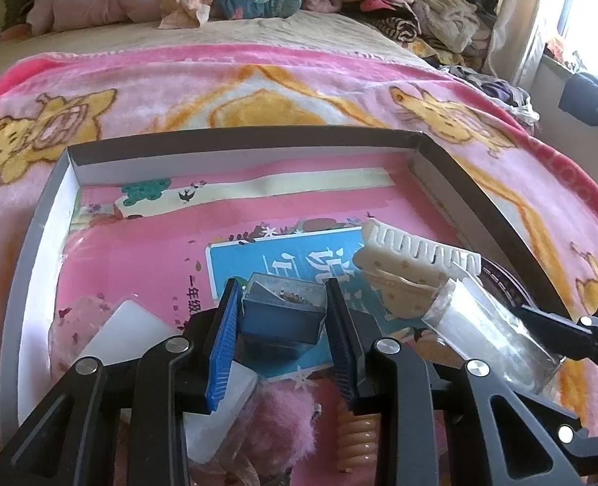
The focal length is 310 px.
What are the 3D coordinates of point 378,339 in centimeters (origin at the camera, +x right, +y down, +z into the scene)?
(2.3, 2.8, 8.3)

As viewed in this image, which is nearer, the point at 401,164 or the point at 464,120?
the point at 401,164

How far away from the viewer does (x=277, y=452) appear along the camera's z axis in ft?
0.281

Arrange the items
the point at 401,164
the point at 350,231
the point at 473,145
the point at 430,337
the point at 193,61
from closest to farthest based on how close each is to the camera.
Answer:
the point at 430,337
the point at 350,231
the point at 401,164
the point at 473,145
the point at 193,61

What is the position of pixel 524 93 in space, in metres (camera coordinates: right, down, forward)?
(1.154, -0.706, 1.082)

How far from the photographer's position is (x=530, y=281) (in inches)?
6.65

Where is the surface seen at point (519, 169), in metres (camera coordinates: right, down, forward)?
(0.310, -0.092, 0.334)

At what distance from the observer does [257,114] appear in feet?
0.969

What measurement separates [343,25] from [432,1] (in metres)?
0.765

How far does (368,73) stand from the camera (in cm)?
47.1

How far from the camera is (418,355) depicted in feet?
0.251

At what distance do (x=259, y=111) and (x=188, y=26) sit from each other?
62.2cm

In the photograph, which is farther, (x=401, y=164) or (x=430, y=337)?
(x=401, y=164)

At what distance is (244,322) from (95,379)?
6.2 cm

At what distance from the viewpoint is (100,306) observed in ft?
0.339

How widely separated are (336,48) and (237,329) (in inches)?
28.31

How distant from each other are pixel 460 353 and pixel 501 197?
24.6 cm

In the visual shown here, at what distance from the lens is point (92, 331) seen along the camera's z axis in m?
0.093

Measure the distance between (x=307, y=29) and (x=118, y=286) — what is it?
35.25 inches

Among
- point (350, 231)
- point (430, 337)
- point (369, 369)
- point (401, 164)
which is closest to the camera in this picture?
point (369, 369)

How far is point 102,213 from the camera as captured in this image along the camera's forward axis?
0.568ft

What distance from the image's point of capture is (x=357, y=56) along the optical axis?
1.784 ft

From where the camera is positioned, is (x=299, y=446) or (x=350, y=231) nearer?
(x=299, y=446)
